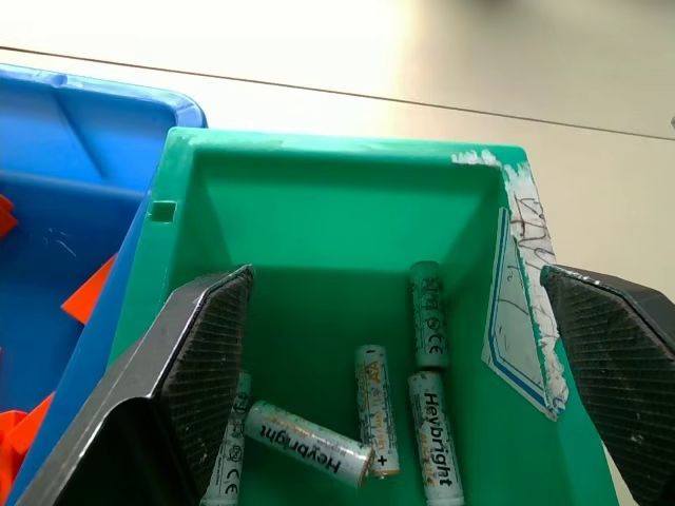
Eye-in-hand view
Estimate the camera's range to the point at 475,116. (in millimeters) I'd estimate 291 millimeters.
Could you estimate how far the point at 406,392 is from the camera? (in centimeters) Estimated at 18.3 centimeters.
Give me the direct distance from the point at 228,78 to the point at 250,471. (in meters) Close to 0.243 meters.
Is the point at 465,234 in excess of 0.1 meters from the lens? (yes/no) Yes
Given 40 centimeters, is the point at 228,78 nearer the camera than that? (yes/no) Yes
